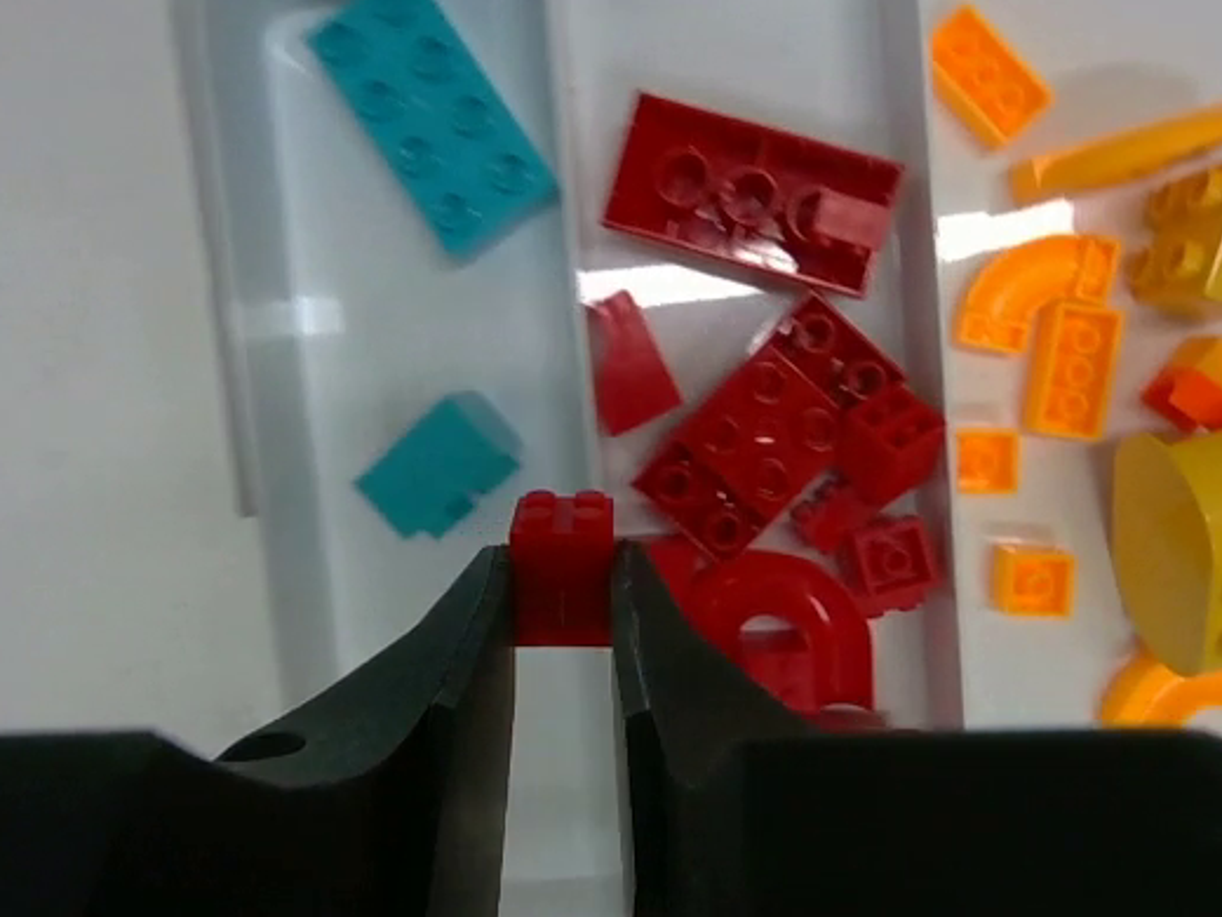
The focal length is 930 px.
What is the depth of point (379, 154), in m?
0.240
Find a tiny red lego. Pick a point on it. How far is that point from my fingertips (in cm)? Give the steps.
Where the fingertips would meet: at (566, 564), depth ≈ 14.9 cm
Tiny red lego: at (722, 189), depth ≈ 21.6 cm
Ahead = object depth − fingertip depth = 21.6 − 14.9 = 6.7 cm
Right of the fingertips ≈ 3.4 cm
Down from the fingertips ≈ -7.8 cm
Total distance = √(ahead² + right² + down²) = √(6.7² + 3.4² + (-7.8)²) = 10.8 cm
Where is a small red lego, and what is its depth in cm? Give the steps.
Location: (633, 379)
Edges: (592, 304), (646, 419)
Size in pixels = √((646 − 592)² + (419 − 304)²) = 127 px
Physical size ≈ 3.1 cm
Distance = focal length × physical size ÷ size in pixels = 930 × 3.1 ÷ 127 = 22.7 cm
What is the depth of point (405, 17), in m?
0.215
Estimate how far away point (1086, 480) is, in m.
0.234
